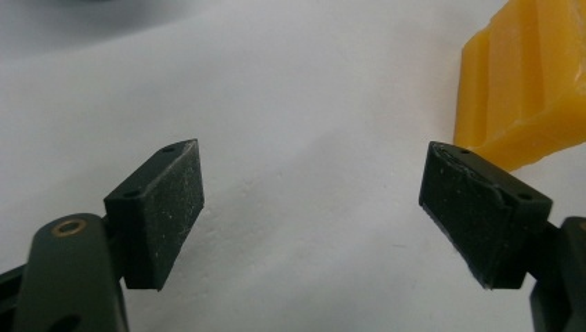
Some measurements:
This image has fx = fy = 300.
Pixel (x=145, y=285) sits 3 inches from the camera.
The front-to-back separation from pixel (x=123, y=237) back to pixel (x=478, y=101) is 4 inches.
Along the camera's viewing axis, pixel (x=64, y=228) is 3 inches out.
The straight-line distance between pixel (x=123, y=237) and pixel (x=478, y=101) is 7 inches.
In this image, the depth of pixel (x=423, y=307) is roughly 5 inches.
From pixel (x=456, y=121) to pixel (x=423, y=307) it is 4 inches.
The distance between the lens and pixel (x=194, y=287) is 5 inches.
